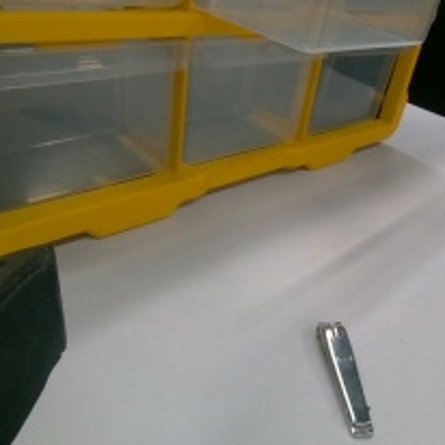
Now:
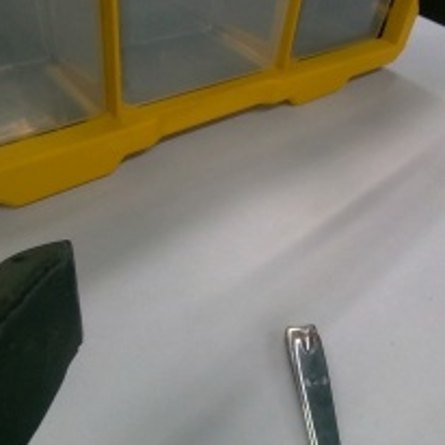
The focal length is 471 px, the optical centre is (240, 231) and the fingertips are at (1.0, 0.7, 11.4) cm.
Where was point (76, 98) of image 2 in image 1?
[143, 158]
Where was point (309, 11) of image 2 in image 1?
[320, 98]
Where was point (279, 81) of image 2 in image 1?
[298, 149]
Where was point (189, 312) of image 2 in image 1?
[238, 314]
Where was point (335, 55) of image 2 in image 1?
[342, 131]
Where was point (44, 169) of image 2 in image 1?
[120, 209]
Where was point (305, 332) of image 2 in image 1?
[333, 325]
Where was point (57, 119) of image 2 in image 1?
[129, 173]
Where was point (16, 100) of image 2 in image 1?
[98, 159]
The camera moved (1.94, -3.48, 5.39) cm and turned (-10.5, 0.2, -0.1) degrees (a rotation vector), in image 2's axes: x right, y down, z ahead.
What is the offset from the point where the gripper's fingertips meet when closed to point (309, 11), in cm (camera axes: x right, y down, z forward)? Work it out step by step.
Match in image 1: (320, 98)
Lens distortion: small, but the point shifts too little to triangulate reliably
Depth ≈ 29.6 cm
Right of the camera = (x - centre x) * depth / focal length = (309 - 240) * 29.6 / 471 = 4.3 cm
Down from the camera = (y - centre y) * depth / focal length = (11 - 231) * 29.6 / 471 = -13.8 cm
Offset = (right, down, depth) - fingertips = (4.3, -13.8, 29.6) - (1.0, 0.7, 11.4) = (3.3, -14.5, 18.2) cm
Is that point where the fingertips would close? no
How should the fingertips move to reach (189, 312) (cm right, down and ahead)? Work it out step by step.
Match in image 1: (238, 314)
Lens distortion: small
Without the rotation = (238, 314) rotated by (10.5, -0.2, 0.1) degrees = (236, 227)
Parallax in y = 227 - 312 = -85 px
Pixels from centre = 227 - 231 = -4 px
Depth = (focal length * move down - pixels from centre * move ahead) / parallax = (471 * (-3.48) - (-4) * 5.39) / (-85) = (-1639.08 - (-21.56)) / (-85) = -1617.52 / (-85) = 19.0 cm
Right of the camera = (x - centre x) * depth / focal length = (189 - 240) * 19.0 / 471 = -2.1 cm
Down from the camera = (y - centre y) * depth / focal length = (312 - 231) * 19.0 / 471 = 3.3 cm
Offset = (right, down, depth) - fingertips = (-2.1, 3.3, 19.0) - (1.0, 0.7, 11.4) = (-3.1, 2.6, 7.6) cm
Is that point where the fingertips would close? no
